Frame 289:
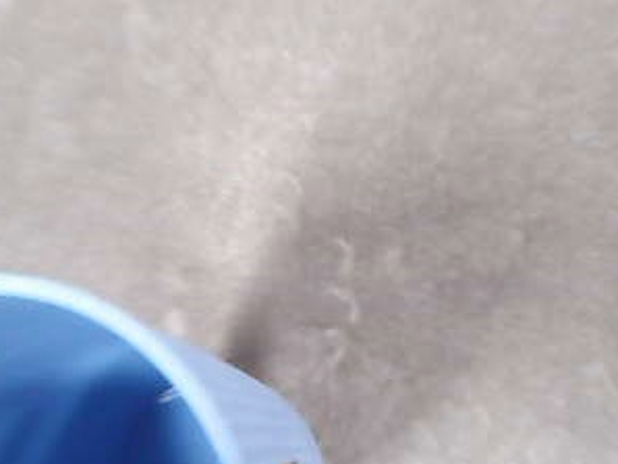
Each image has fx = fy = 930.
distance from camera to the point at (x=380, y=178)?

10.9 inches

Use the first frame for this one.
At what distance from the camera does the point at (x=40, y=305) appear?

5.8 inches

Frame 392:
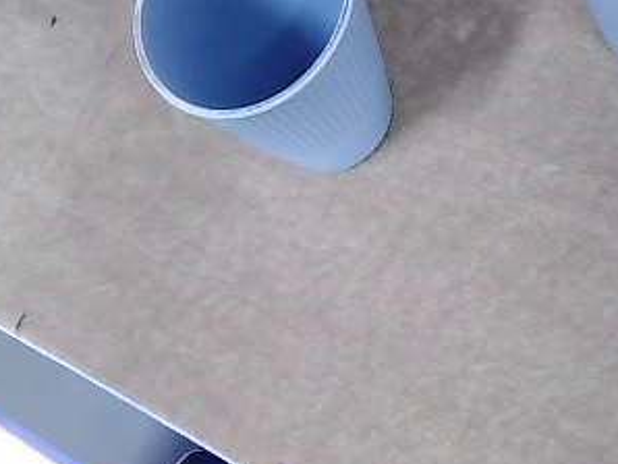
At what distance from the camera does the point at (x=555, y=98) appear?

15.8 inches

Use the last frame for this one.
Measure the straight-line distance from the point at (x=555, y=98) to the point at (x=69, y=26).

9.8 inches

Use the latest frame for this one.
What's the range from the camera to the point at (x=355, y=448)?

15.4 inches

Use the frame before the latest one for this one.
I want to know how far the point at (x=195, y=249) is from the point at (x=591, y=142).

4.6 inches

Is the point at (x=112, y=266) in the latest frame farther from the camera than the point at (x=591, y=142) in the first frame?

Yes

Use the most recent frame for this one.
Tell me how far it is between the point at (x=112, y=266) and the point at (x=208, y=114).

6.2 inches

